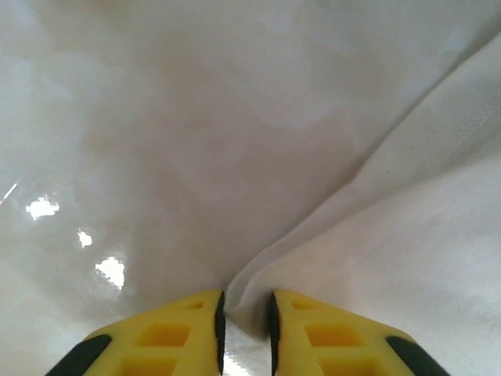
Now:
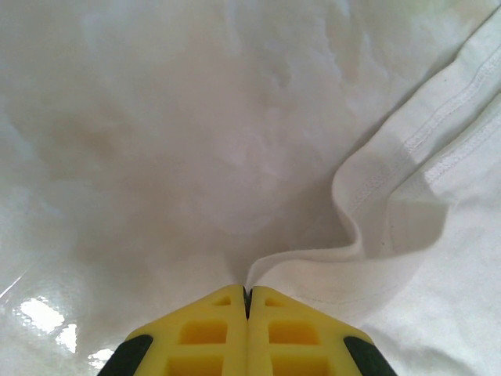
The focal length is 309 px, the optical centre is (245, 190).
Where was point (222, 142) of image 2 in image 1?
[257, 0]
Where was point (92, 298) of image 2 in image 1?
[104, 197]
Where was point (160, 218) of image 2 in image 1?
[180, 100]
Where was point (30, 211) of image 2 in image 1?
[28, 87]
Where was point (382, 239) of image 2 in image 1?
[487, 142]
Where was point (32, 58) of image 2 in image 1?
out of view
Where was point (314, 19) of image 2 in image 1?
out of view
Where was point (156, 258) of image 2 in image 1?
[176, 153]
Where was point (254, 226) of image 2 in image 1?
[301, 116]
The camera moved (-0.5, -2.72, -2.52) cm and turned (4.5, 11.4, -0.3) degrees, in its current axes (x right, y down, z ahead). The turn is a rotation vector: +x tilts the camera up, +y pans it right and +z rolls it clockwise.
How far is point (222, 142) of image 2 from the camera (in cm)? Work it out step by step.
Same point in image 1: (257, 0)
Lens distortion: small
Without the rotation = (257, 0) rotated by (-4.5, -11.4, 0.3) degrees = (197, 30)
Disparity in y = 30 - 142 = -112 px
Pixels from centre = 30 - 190 = -160 px
Depth = (focal length * move down - pixels from centre * move ahead) / disparity = (309 * (-2.72) - (-160) * (-2.52)) / (-112) = (-840.48 - 403.2) / (-112) = -1243.68 / (-112) = 11.1 cm
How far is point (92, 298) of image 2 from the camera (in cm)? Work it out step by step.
Same point in image 1: (104, 197)
Lens distortion: small
Without the rotation = (104, 197) rotated by (-4.5, -11.4, 0.3) degrees = (20, 223)
Disparity in y = 223 - 298 = -75 px
Pixels from centre = 223 - 190 = 33 px
Depth = (focal length * move down - pixels from centre * move ahead) / disparity = (309 * (-2.72) - 33 * (-2.52)) / (-75) = (-840.48 - (-83.16)) / (-75) = -757.32 / (-75) = 10.1 cm
